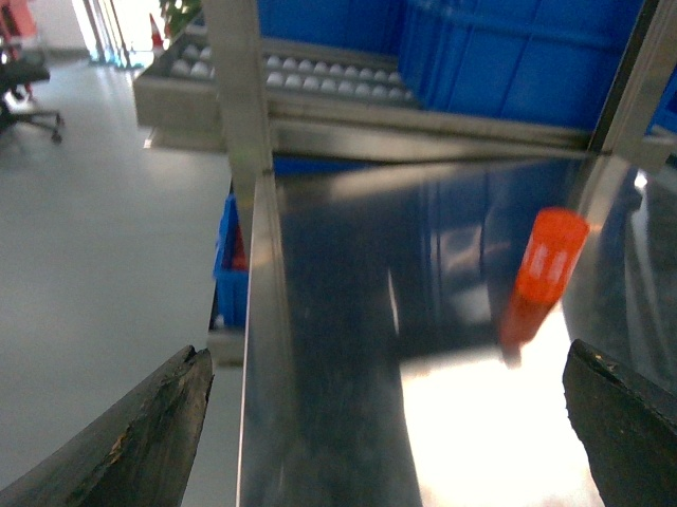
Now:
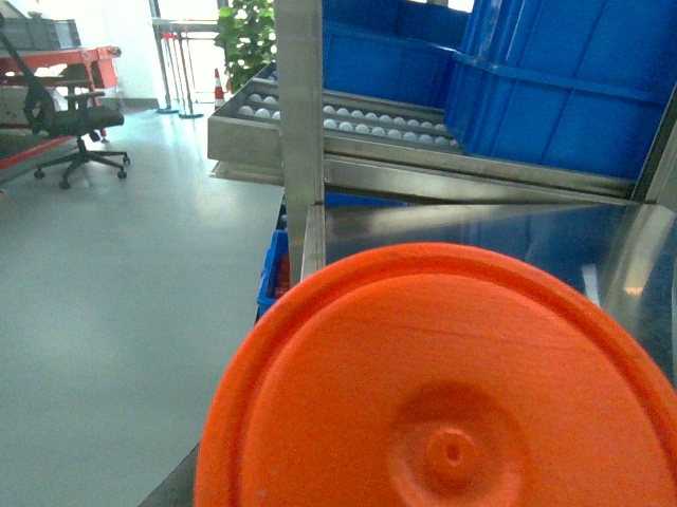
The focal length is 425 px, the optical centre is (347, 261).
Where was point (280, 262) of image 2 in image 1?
[235, 231]
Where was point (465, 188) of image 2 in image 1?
[422, 147]
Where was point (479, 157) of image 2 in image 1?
[436, 112]
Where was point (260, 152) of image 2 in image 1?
[198, 117]
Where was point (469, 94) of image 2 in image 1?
[422, 42]
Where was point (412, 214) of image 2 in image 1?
[367, 180]
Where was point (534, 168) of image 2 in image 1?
[492, 122]
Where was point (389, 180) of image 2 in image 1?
[342, 141]
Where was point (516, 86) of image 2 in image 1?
[472, 33]
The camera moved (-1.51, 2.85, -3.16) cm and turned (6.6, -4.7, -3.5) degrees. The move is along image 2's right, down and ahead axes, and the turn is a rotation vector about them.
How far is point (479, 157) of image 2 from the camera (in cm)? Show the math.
In image 1: (436, 112)
Lens distortion: small
Corrected for the turn = (436, 112) rotated by (-6.6, 4.7, 3.5) degrees = (477, 169)
Disparity in y = 169 - 157 = 12 px
Pixels from centre = 169 - 261 = -92 px
Depth = (focal length * move down - pixels from centre * move ahead) / disparity = (425 * 2.85 - (-92) * (-3.16)) / 12 = (1211.25 - 290.72) / 12 = 920.53 / 12 = 76.7 cm
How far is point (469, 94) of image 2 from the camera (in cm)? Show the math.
In image 1: (422, 42)
Lens distortion: small
Corrected for the turn = (422, 42) rotated by (-6.6, 4.7, 3.5) degrees = (465, 103)
Disparity in y = 103 - 94 = 9 px, too small to triangulate
Estimated depth: about 87.4 cm
